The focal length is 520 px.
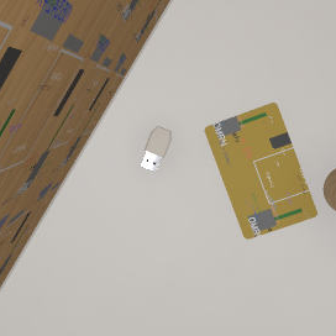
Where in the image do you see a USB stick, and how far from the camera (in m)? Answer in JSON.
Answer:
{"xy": [156, 148], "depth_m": 0.370}

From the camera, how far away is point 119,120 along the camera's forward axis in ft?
1.234

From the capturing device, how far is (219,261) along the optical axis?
0.390 meters

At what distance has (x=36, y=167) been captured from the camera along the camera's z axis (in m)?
0.660

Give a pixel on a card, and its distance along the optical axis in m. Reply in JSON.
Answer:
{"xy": [261, 171], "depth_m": 0.380}

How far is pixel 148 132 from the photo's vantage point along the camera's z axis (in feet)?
1.238

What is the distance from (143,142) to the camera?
0.378 m

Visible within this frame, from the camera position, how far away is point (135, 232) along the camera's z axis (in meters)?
0.387
